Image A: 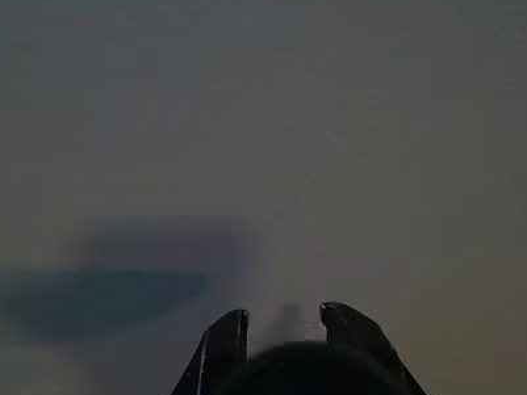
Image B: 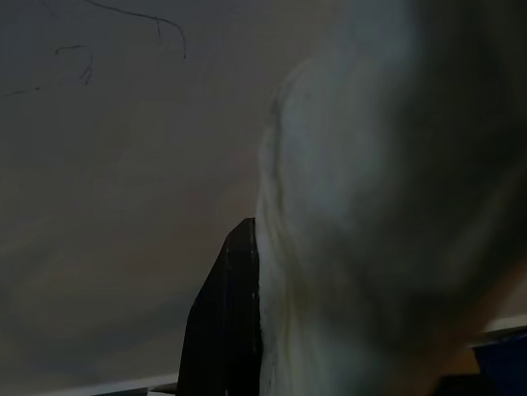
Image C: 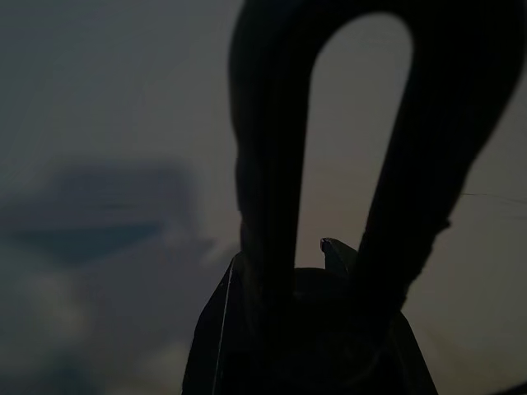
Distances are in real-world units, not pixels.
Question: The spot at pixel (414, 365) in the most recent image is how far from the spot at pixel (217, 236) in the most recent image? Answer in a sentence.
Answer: The straight-line distance between the spot at pixel (217, 236) in the most recent image and the spot at pixel (414, 365) in the most recent image is 15 cm.

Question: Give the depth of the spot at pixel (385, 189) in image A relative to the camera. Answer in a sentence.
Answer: The spot at pixel (385, 189) in image A is at a depth of 19 cm.

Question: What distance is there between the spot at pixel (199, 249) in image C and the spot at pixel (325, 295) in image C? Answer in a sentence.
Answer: Going straight from the spot at pixel (199, 249) in image C to the spot at pixel (325, 295) in image C covers 15 cm.

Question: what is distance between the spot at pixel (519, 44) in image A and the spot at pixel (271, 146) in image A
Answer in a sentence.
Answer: A straight line from the spot at pixel (519, 44) in image A to the spot at pixel (271, 146) in image A would be 9 cm long.

